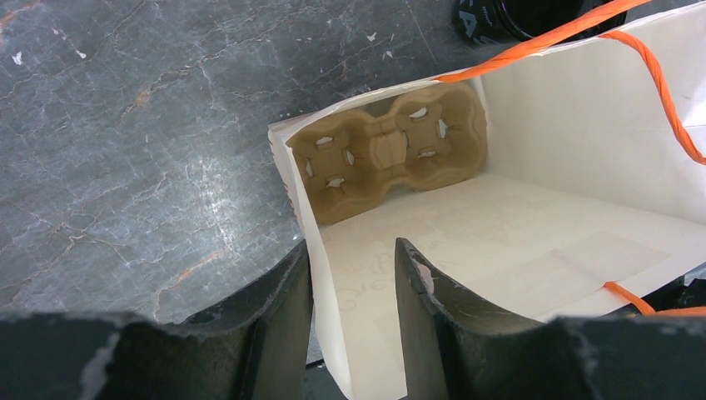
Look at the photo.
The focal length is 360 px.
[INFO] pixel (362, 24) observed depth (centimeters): 36.8
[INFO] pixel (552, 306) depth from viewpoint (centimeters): 18.0
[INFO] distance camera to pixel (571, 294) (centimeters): 18.4
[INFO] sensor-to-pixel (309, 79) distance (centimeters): 36.7
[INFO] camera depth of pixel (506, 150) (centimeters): 35.1
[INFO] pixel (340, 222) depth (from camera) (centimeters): 36.1
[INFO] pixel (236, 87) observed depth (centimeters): 35.2
